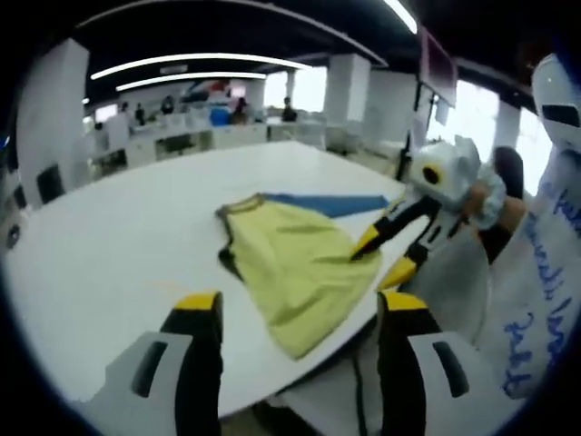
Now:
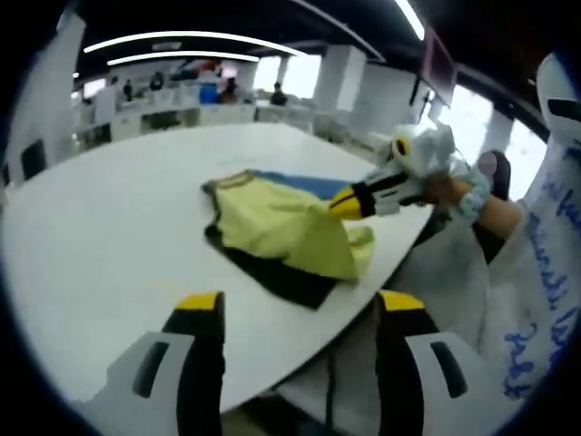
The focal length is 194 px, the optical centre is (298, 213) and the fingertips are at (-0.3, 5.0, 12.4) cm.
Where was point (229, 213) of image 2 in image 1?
[240, 237]
